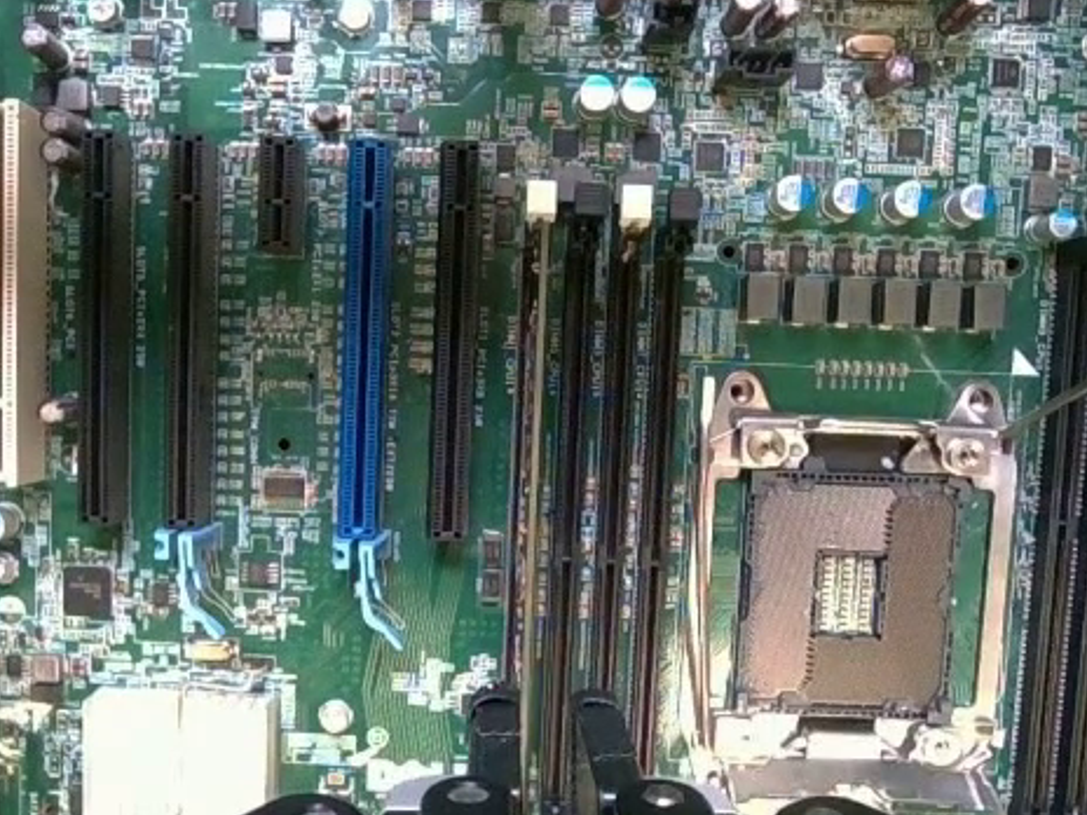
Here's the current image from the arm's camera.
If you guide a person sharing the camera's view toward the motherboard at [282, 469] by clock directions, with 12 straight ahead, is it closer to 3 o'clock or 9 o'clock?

9 o'clock.

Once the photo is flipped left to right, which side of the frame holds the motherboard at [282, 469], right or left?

Right.

